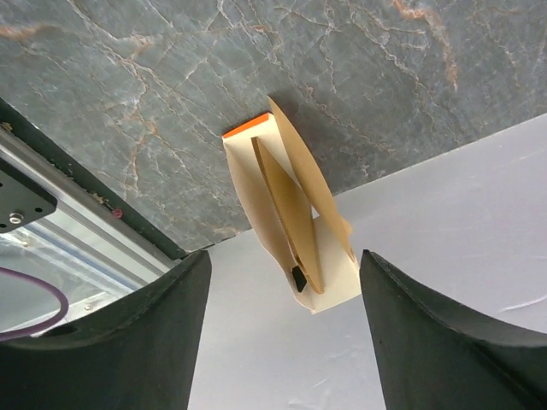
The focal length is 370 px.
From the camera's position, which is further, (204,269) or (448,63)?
(448,63)

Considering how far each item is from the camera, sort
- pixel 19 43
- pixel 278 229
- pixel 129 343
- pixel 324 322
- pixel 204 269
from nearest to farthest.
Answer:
pixel 129 343 → pixel 204 269 → pixel 19 43 → pixel 278 229 → pixel 324 322

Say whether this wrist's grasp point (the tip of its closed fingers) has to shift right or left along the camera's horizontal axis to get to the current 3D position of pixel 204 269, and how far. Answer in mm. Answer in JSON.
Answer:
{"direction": "left", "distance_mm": 27}

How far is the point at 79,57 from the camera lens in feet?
0.83

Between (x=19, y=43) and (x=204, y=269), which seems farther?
(x=19, y=43)

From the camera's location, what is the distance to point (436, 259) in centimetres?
40.5

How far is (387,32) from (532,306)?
0.960 feet

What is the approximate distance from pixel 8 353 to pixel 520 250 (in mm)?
445

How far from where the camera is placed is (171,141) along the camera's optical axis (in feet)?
1.06

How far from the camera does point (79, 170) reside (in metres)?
0.33

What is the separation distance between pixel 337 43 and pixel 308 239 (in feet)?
0.58

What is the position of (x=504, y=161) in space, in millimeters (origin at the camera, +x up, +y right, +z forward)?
(52, 281, 434)

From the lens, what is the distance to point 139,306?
0.09m

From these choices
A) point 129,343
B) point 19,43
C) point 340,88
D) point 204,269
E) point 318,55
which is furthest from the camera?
point 340,88

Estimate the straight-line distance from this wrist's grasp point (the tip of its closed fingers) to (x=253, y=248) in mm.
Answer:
350

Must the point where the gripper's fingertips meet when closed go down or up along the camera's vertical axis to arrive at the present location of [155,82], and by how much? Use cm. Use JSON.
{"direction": "up", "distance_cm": 11.0}

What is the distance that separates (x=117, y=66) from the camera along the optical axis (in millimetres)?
263

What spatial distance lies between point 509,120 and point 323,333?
1.012 feet

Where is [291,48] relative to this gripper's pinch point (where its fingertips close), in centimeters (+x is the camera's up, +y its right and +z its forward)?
(13.6, 1.1, 12.8)

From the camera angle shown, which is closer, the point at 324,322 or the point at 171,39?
the point at 171,39

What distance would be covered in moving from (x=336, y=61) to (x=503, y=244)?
0.27 metres

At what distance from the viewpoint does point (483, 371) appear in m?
0.05

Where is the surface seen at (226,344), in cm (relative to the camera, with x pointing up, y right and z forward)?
(-16.7, -5.5, 44.1)

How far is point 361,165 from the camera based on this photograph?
0.40 meters

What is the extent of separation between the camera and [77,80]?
265mm

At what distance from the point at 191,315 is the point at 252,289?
0.37 meters

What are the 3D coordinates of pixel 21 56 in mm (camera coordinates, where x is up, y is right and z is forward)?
(97, -165, 246)
